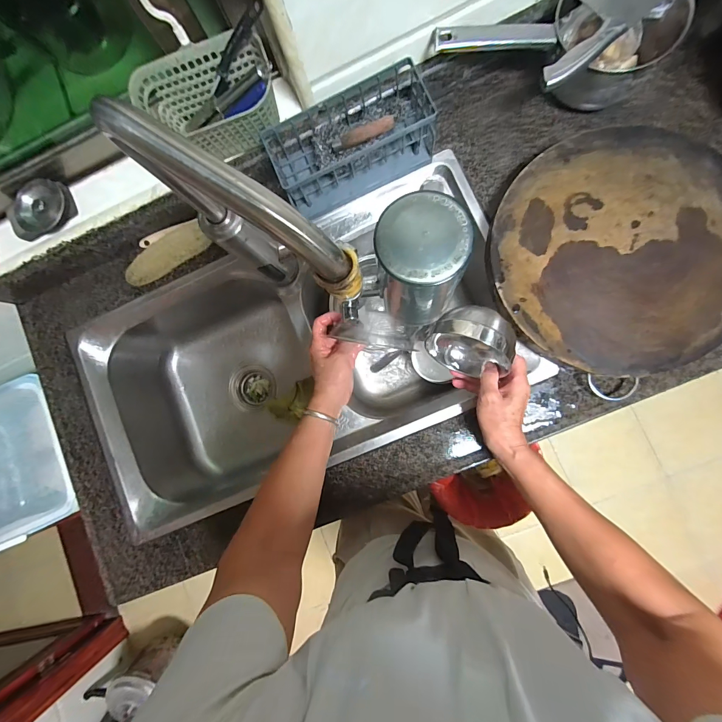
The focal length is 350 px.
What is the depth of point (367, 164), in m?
0.483
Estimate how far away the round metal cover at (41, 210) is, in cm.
54.0
